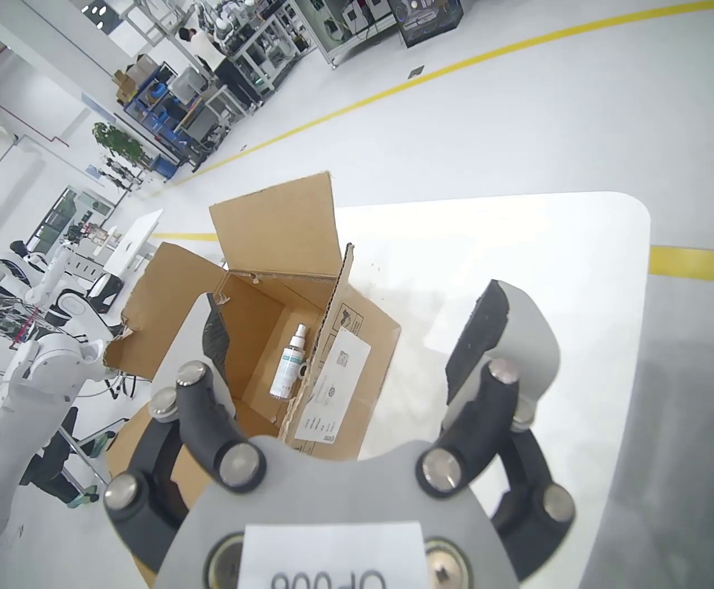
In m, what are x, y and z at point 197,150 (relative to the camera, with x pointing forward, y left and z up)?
(4.933, 2.831, 2.470)

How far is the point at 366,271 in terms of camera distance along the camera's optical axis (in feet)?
1.723

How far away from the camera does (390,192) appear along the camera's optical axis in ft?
5.121

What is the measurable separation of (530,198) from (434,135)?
4.681 ft

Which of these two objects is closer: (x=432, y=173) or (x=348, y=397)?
(x=348, y=397)

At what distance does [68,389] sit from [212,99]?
212.79 inches

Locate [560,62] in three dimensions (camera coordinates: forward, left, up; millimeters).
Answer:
(1269, -1129, 1152)

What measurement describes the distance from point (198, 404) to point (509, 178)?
4.594 ft

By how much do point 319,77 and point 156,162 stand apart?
3864 mm

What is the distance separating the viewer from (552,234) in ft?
1.156

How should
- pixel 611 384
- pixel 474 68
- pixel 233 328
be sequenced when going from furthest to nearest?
pixel 474 68, pixel 233 328, pixel 611 384

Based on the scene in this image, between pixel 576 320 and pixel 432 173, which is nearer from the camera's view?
pixel 576 320

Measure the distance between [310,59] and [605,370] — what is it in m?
5.431

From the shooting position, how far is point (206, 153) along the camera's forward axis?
196.86 inches

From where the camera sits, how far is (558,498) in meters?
0.060

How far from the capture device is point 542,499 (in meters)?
0.061

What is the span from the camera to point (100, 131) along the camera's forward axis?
15.444ft

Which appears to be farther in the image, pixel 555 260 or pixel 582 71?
pixel 582 71

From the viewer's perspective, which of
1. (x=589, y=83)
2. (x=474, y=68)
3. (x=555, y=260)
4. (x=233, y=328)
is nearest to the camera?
(x=555, y=260)

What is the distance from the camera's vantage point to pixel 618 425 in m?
0.232

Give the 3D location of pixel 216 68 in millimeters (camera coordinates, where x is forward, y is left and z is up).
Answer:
(4047, 2066, 3375)

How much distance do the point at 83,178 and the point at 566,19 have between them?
25.139ft

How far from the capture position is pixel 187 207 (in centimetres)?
411.3
